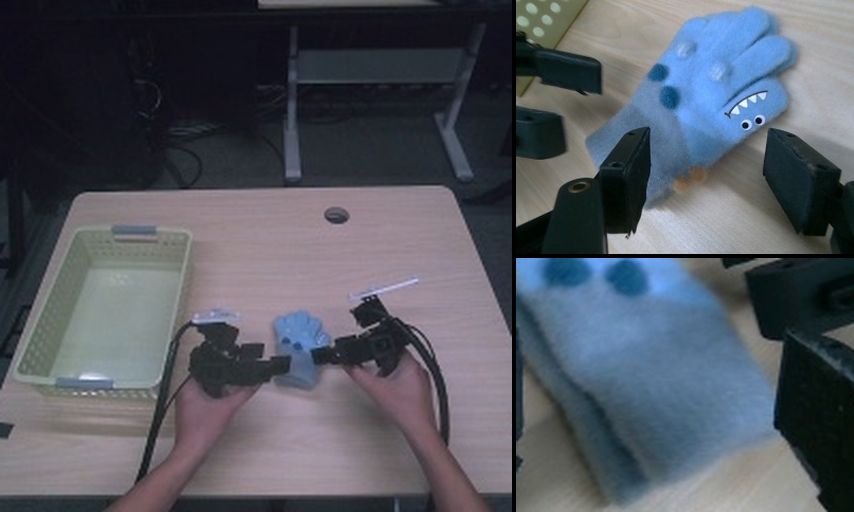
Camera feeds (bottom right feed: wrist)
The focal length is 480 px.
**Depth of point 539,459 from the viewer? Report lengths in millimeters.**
132 mm.

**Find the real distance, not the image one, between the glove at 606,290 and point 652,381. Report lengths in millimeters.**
30 mm.

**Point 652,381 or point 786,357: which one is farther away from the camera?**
Point 652,381.

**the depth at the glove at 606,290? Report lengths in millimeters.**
136 mm.

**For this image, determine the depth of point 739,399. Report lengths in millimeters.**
135 mm.

